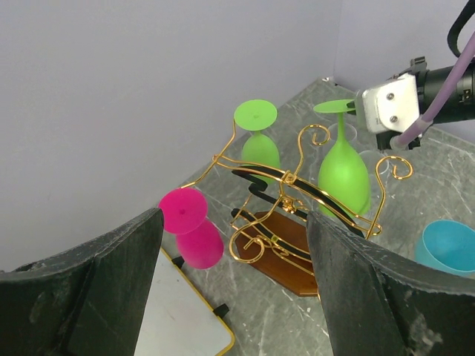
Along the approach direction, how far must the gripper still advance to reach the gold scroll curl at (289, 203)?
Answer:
Approximately 19 cm.
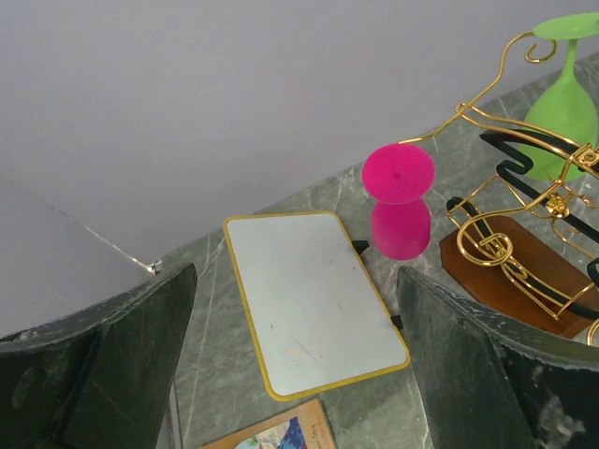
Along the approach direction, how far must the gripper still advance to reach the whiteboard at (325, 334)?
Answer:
Approximately 13 cm.
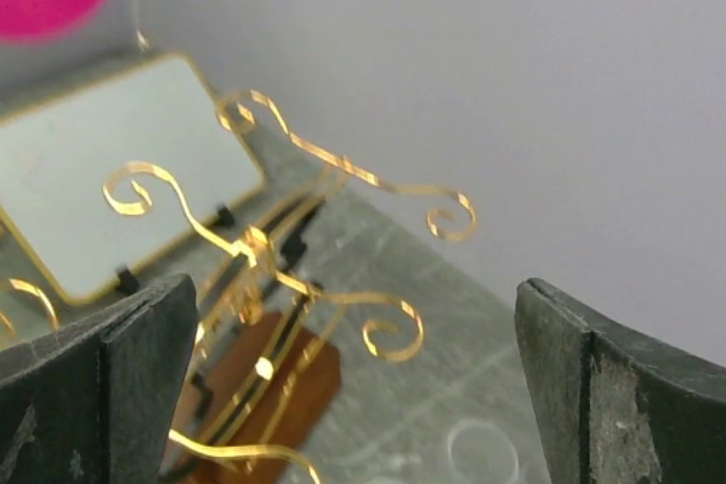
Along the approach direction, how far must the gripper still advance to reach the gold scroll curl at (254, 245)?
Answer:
Approximately 14 cm.
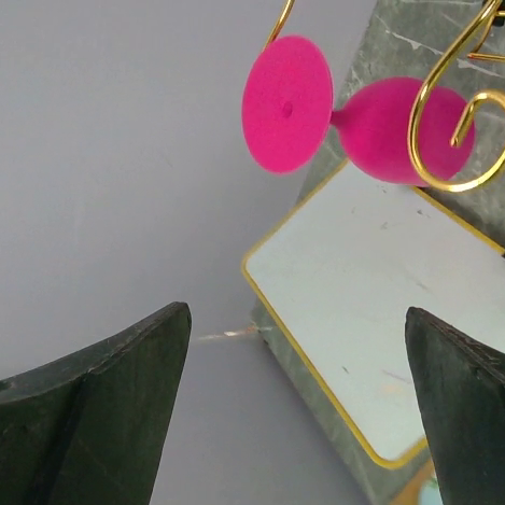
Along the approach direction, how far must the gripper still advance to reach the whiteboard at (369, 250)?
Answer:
Approximately 22 cm.
